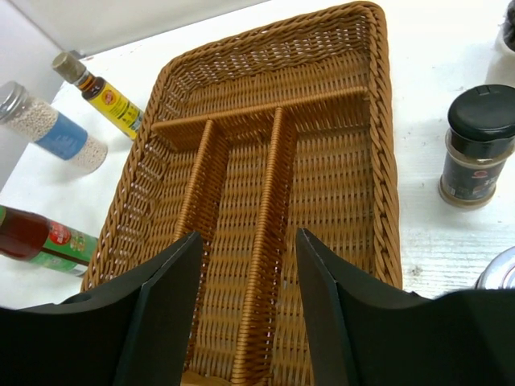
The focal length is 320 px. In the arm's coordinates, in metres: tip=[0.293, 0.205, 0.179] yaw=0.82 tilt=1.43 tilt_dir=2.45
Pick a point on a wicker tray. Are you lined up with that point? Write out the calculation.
Wicker tray: pixel (306, 74)
Where the gripper would land if lowered straight down: (329, 303)
Error right in the image ~ 0.011 m, ignoring height (the point only appears left of the landing spot because of the viewpoint)
Error up in the image ~ 0.273 m
Image right, in the arm's axes = (cos(yaw), sin(yaw)) = (cos(0.82), sin(0.82)) = (0.682, 0.731)
Image up, in the arm's axes = (-sin(yaw), cos(yaw)) = (-0.731, 0.682)
Move = error right * image right + error up * image up = 0.011 * (0.682, 0.731) + 0.273 * (-0.731, 0.682) = (-0.192, 0.194) m
New position = tip + move = (0.293, 0.205) + (-0.192, 0.194) = (0.101, 0.399) m
Distance to move = sqrt((-0.192)**2 + 0.194**2) = 0.273 m
Lined up (within 0.02 m)? 0.273 >= 0.02, so no
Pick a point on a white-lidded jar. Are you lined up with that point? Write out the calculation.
White-lidded jar: pixel (26, 114)
Where the gripper would land if lowered straight down: (329, 303)
Error right in the image ~ -0.335 m
Error up in the image ~ 0.244 m
Image right, in the arm's axes = (cos(yaw), sin(yaw)) = (cos(0.82), sin(0.82)) = (0.682, 0.731)
Image up, in the arm's axes = (-sin(yaw), cos(yaw)) = (-0.731, 0.682)
Move = error right * image right + error up * image up = -0.335 * (0.682, 0.731) + 0.244 * (-0.731, 0.682) = (-0.407, -0.078) m
New position = tip + move = (0.293, 0.205) + (-0.407, -0.078) = (-0.114, 0.127) m
Distance to move = sqrt((-0.407)**2 + (-0.078)**2) = 0.414 m
Lined up (within 0.02 m)? 0.414 >= 0.02, so no
